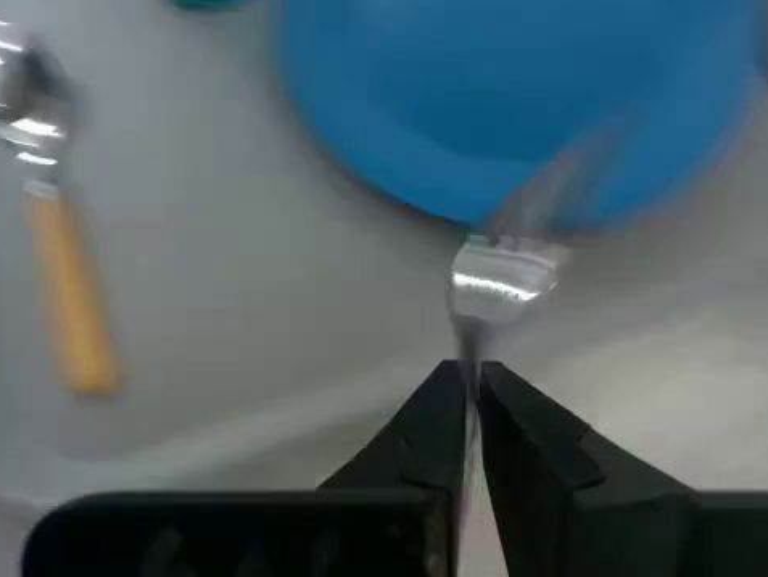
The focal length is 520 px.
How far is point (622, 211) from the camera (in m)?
0.24
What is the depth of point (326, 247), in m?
0.25
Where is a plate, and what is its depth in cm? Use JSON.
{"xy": [524, 94], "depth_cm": 25.2}
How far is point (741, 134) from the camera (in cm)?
25.6
